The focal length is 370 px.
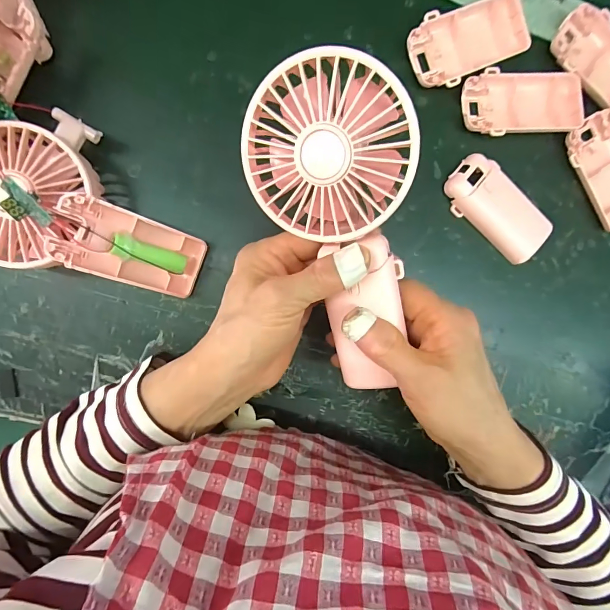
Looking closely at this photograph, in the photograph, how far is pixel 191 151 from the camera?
0.28 meters

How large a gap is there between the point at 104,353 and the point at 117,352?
10mm

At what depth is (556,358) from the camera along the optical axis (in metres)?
0.34

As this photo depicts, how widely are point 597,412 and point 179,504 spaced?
36.6 cm

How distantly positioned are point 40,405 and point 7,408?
0.075 feet

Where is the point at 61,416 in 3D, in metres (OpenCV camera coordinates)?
(-0.155, 0.071, 0.238)

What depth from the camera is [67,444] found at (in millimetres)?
224

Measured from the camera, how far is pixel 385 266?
212 millimetres

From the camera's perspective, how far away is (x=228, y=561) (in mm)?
159

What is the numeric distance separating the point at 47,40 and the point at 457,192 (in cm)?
31.8

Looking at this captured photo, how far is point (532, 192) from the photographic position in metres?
0.32

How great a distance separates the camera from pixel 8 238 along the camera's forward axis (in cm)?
23.3

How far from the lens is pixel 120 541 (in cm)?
14.2

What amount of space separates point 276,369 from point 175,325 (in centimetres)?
10.6

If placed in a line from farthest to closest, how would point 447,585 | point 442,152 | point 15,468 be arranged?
point 442,152 > point 15,468 > point 447,585

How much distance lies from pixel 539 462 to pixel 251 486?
0.16 meters

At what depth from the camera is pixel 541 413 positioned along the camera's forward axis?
337mm

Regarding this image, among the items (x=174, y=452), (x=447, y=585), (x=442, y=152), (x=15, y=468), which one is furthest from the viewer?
(x=442, y=152)

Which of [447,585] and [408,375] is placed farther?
[408,375]

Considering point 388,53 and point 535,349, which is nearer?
point 388,53

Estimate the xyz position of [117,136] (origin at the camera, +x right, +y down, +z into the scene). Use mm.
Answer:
(-142, -127, 282)

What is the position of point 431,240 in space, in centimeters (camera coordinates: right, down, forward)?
(10.7, -5.4, 31.4)

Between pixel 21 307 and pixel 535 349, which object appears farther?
pixel 535 349
